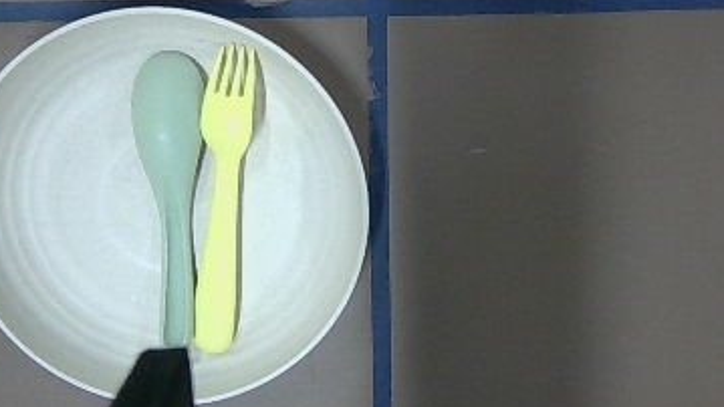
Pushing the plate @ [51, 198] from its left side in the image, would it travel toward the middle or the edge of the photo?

the middle

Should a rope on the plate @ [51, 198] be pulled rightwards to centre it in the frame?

yes

